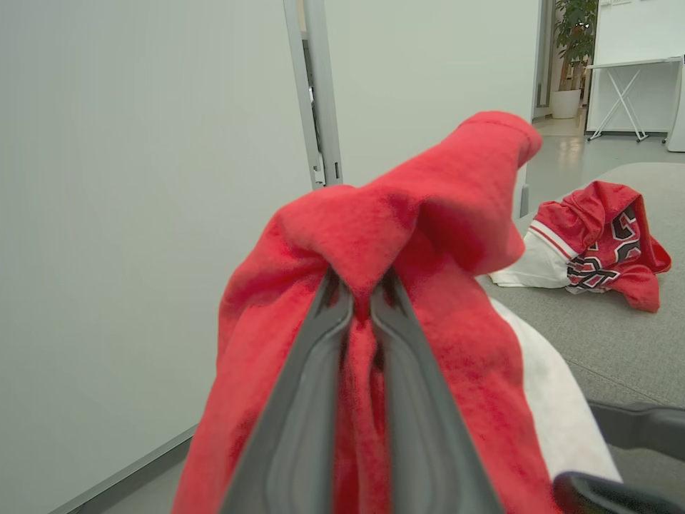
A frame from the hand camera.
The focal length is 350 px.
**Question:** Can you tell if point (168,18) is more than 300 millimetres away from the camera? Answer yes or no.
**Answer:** yes

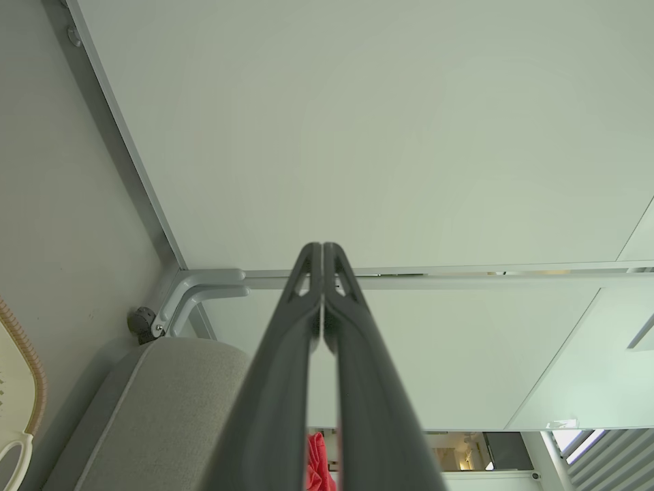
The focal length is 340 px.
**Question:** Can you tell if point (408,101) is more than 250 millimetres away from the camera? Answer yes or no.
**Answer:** yes

